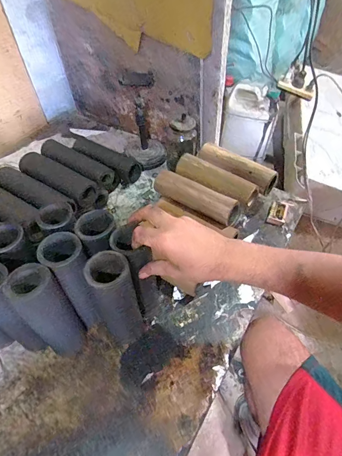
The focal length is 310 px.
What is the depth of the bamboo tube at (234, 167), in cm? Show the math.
Edge pixels: (203, 145), (274, 185)
Physical size ≈ 17.7 cm
Size in the image = √((274 − 203)² + (185 − 145)²) = 81 px
Depth = focal length × physical size ÷ size in the image = 310 × 17.7 ÷ 81 = 67.7 cm
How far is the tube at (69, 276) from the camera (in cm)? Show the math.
Edge pixels: (42, 239), (102, 321)
Physical size ≈ 14.8 cm
Size in the image = √((102 − 42)² + (321 − 239)²) = 102 px
Depth = focal length × physical size ÷ size in the image = 310 × 14.8 ÷ 102 = 45.0 cm
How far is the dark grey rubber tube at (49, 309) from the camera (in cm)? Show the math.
Edge pixels: (16, 268), (77, 351)
Physical size ≈ 14.0 cm
Size in the image = √((77 − 16)² + (351 − 268)²) = 103 px
Depth = focal length × physical size ÷ size in the image = 310 × 14.0 ÷ 103 = 42.1 cm
